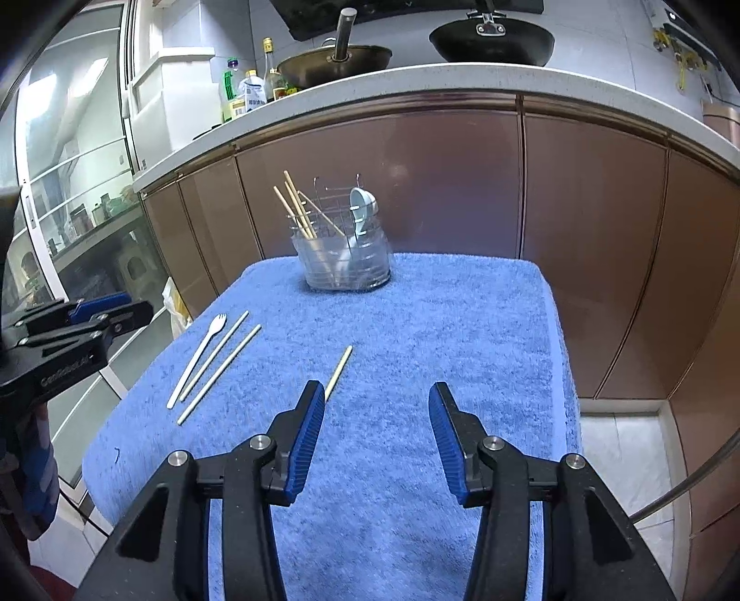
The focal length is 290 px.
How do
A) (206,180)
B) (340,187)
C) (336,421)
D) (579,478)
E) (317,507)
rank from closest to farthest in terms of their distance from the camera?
(579,478)
(317,507)
(336,421)
(340,187)
(206,180)

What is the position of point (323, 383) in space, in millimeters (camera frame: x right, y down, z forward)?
(-57, 73, 299)

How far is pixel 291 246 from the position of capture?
604 millimetres

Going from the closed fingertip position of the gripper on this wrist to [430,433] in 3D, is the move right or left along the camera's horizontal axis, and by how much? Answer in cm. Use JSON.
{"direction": "right", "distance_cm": 4.6}

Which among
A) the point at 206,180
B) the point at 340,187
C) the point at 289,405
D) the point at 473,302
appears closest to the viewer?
the point at 289,405

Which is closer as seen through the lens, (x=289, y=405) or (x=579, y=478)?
(x=579, y=478)

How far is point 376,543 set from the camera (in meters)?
0.158

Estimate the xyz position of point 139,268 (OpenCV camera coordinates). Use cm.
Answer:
(-203.2, -39.7, 179.3)

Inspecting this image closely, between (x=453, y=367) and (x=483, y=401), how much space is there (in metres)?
0.053

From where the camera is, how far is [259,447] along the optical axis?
7.2 cm

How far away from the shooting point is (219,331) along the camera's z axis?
0.411 meters

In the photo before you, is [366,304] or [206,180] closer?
[366,304]

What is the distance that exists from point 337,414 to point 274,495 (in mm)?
209

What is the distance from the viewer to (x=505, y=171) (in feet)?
1.241

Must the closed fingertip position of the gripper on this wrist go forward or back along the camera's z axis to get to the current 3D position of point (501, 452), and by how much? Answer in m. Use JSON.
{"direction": "back", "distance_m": 0.059}

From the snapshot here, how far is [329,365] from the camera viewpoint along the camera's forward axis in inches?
12.59

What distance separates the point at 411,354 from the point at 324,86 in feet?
1.476

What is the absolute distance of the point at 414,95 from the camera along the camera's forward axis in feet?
1.125

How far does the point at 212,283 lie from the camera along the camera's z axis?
2.579ft

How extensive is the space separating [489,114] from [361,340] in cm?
38.6

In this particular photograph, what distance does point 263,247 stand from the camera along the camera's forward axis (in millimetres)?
630

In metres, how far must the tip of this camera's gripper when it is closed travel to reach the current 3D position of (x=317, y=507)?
0.138

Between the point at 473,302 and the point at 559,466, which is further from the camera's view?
the point at 473,302

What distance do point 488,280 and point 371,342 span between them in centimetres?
20.7

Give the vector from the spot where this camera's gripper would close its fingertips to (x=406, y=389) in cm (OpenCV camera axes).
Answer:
(2.9, 3.7, 14.8)

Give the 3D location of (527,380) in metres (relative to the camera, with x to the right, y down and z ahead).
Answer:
(0.154, 0.066, 0.256)

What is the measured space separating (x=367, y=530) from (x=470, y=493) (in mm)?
159
